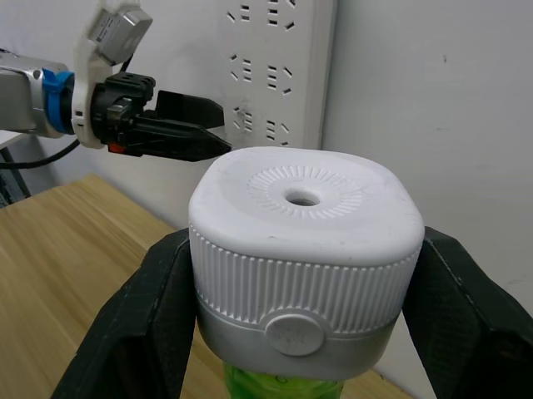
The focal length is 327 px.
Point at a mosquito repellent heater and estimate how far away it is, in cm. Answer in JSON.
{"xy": [304, 250], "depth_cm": 6.4}
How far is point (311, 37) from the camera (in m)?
0.202
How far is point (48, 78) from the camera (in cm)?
25.0
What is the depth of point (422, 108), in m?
0.207
